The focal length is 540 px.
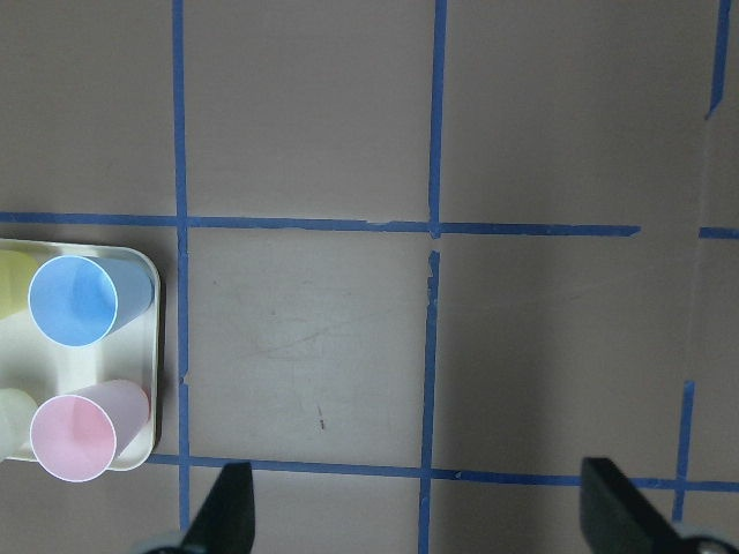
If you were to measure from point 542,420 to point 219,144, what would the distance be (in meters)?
0.402

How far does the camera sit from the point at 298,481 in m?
0.535

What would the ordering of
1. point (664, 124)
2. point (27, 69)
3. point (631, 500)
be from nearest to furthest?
point (631, 500)
point (664, 124)
point (27, 69)

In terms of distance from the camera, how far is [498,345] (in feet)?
1.660

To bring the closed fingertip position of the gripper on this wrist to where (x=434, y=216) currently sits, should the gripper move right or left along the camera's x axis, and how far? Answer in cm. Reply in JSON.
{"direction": "right", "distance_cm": 4.5}

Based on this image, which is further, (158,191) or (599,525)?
(158,191)

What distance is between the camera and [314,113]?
0.493 m

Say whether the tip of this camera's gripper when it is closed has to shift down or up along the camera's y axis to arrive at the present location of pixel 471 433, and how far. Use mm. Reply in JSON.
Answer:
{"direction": "down", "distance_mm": 92}

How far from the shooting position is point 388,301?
0.509m

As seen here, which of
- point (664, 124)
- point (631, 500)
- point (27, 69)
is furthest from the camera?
point (27, 69)

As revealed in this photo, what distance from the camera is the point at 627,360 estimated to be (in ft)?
1.638

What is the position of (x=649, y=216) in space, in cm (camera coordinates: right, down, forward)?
(25.0, -5.7, 48.3)

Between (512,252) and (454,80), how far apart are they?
0.539ft

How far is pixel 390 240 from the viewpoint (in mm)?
502

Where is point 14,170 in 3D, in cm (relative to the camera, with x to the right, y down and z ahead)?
(-34.8, -10.6, 51.9)

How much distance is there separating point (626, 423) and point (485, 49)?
14.56 inches

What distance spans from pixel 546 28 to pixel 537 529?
46.9 centimetres

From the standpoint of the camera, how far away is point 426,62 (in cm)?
48.2

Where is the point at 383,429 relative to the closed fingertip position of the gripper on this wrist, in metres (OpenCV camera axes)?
(-0.001, 0.090, 0.363)

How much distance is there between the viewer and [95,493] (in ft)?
1.811

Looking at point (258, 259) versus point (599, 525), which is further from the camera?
point (258, 259)

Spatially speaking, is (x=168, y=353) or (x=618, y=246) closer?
(x=618, y=246)

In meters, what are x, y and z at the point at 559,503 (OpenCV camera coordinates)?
(0.181, 0.218, 0.519)

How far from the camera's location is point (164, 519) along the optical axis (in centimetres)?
55.0

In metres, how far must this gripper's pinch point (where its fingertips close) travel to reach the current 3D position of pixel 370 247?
0.355

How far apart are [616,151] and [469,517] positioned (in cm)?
37.3

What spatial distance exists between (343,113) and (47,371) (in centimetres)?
39.0
